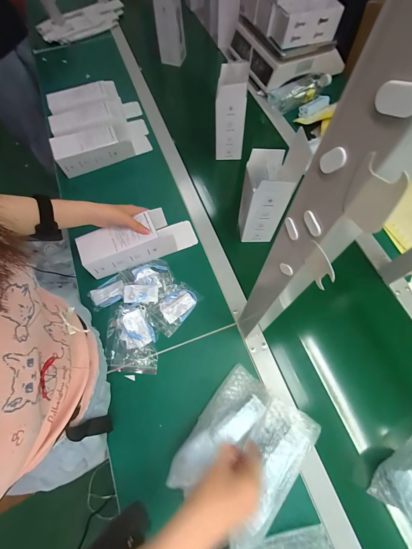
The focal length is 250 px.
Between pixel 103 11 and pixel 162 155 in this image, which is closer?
pixel 162 155

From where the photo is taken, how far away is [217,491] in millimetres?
271

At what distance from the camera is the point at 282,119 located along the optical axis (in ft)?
2.548

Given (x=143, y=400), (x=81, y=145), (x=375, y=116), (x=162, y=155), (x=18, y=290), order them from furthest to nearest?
(x=162, y=155), (x=81, y=145), (x=143, y=400), (x=18, y=290), (x=375, y=116)

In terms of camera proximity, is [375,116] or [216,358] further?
[216,358]

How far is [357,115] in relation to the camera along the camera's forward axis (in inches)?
4.37

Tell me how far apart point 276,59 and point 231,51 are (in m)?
0.235

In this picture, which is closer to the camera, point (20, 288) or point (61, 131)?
point (20, 288)

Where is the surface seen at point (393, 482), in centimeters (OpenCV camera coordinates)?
(29.1, 32.3, 38.0)

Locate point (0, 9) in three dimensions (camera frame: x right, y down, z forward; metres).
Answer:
(-0.643, -0.828, 0.801)

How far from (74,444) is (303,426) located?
1.118 feet

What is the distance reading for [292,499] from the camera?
397mm

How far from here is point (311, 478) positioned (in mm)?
425

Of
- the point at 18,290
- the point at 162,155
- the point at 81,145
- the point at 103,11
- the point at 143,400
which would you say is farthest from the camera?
the point at 103,11

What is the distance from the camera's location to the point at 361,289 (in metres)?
0.612

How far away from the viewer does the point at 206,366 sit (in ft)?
1.664

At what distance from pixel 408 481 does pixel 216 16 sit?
4.123ft

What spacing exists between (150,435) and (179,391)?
8.7 cm

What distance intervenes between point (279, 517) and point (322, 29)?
1.147 meters

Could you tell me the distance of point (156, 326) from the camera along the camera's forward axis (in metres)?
0.517

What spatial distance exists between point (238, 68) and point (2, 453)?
2.350 ft

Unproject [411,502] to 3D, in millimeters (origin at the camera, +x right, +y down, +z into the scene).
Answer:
(288, 321, 344)

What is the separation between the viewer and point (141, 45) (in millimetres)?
1147
